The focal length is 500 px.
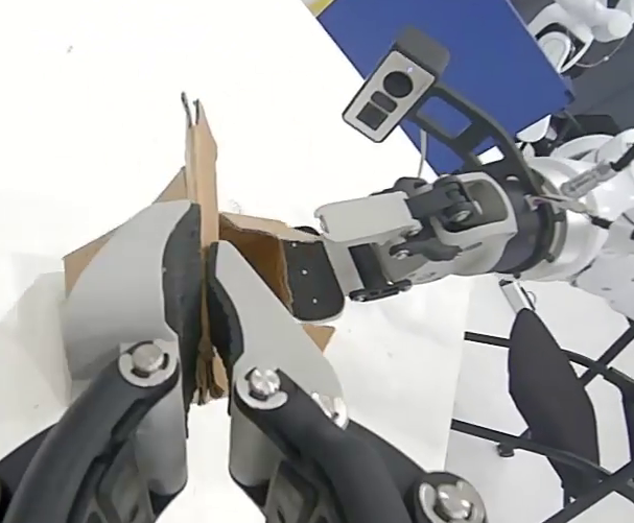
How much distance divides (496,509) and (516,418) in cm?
55.7

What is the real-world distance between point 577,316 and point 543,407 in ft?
8.16

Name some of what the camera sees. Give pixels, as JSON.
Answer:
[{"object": "black chair", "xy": [600, 422]}]

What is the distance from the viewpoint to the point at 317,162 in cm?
51.5

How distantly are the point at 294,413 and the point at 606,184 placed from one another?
0.30 m

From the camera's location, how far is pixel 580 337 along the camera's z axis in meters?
3.52

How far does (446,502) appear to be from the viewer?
0.08 meters

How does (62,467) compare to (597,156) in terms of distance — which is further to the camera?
(597,156)

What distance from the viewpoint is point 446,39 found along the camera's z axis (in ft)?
4.72

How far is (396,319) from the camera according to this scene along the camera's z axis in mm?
503

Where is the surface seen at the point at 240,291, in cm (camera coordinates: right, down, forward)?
(-1.6, 0.7, 10.8)

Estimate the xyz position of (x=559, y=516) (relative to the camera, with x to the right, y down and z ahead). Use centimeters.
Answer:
(63.1, 66.9, 144.6)

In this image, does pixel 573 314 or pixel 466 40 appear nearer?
pixel 466 40

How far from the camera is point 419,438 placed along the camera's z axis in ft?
1.47

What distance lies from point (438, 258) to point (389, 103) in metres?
0.11

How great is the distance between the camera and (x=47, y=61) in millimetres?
301

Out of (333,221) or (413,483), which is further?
(333,221)

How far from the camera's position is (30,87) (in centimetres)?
28.1
